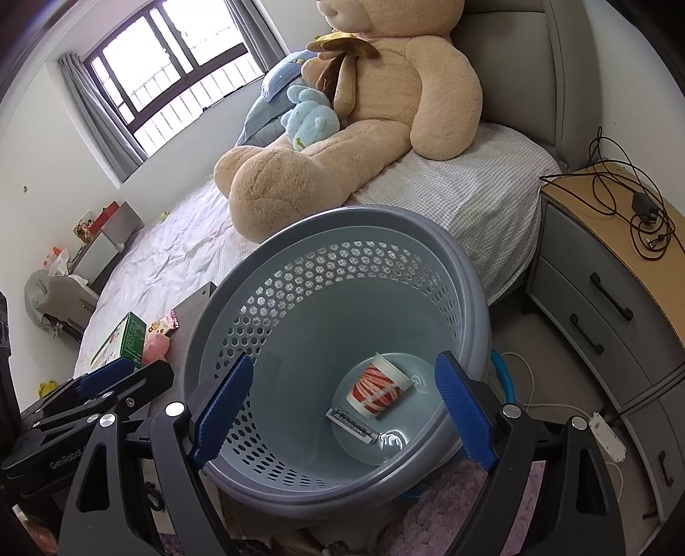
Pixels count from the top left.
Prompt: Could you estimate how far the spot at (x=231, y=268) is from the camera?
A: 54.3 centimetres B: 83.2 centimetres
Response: A

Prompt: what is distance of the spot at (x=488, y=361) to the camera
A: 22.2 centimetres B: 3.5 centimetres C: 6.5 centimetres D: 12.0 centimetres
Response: D

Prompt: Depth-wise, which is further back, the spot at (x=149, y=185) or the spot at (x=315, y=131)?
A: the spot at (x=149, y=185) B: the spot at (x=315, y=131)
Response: A

